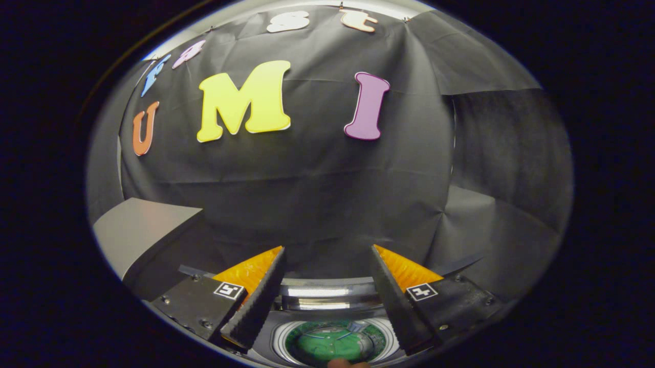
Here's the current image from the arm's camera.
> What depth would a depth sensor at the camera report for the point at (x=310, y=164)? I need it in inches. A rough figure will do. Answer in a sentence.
It's 22 in away.
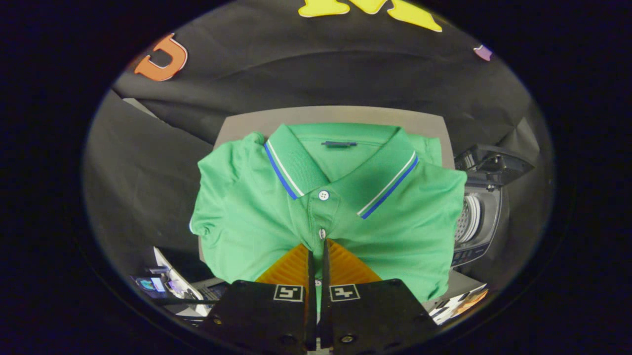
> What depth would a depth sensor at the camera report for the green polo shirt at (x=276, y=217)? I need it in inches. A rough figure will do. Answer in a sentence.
It's 6 in away.
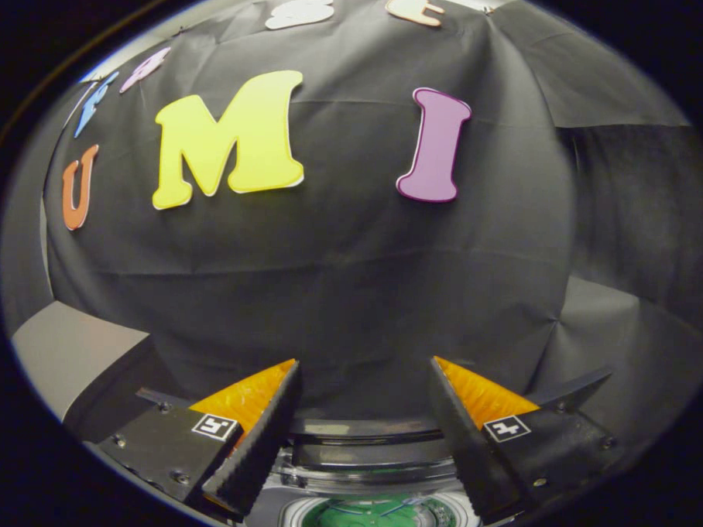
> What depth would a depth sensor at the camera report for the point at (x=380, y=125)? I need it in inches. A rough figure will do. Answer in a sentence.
It's 16 in away.
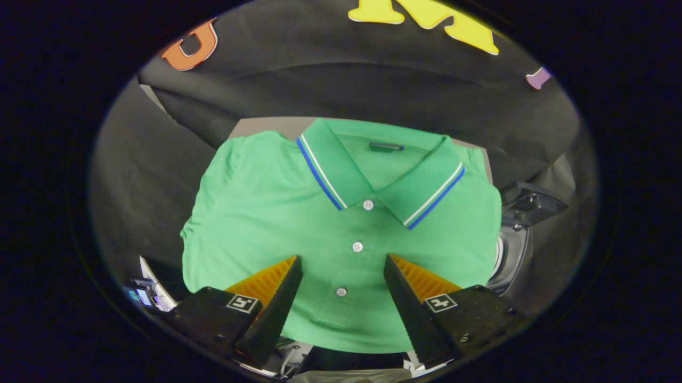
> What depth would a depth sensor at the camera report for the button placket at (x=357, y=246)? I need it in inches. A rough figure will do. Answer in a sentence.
It's 5 in away.
